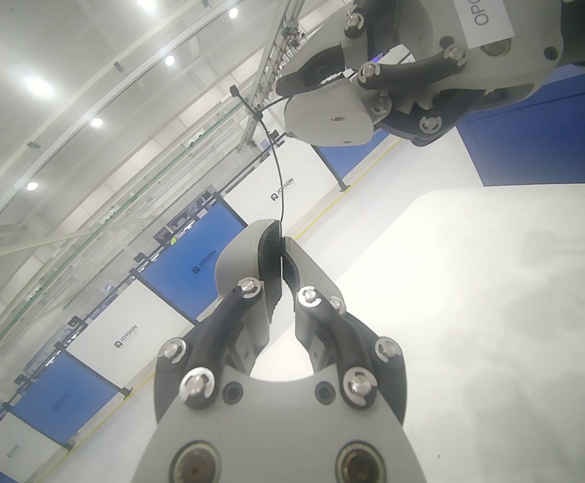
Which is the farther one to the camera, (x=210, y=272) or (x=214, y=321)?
(x=210, y=272)

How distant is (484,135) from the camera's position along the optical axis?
45.5 centimetres

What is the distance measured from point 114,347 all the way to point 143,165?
382.3 centimetres

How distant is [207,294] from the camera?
3127 millimetres

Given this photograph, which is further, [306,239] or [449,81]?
[306,239]

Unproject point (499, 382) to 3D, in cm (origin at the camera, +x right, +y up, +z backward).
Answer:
(23.7, -15.4, -21.7)

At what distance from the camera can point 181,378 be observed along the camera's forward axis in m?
0.066

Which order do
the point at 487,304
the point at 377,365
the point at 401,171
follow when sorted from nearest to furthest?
1. the point at 377,365
2. the point at 487,304
3. the point at 401,171

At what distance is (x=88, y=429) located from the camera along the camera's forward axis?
9.739ft

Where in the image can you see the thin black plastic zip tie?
(282, 194)

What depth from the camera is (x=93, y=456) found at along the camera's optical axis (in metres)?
2.279

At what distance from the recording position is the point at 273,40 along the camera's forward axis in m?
4.527

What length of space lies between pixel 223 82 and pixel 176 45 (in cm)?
181.1

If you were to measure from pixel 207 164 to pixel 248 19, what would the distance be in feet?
9.969

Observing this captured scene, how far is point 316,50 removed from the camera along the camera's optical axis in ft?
0.359

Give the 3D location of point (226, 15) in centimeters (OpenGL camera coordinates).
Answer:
(-106.4, 418.8, -377.4)

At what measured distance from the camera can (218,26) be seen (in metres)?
3.852

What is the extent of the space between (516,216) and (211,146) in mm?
5798
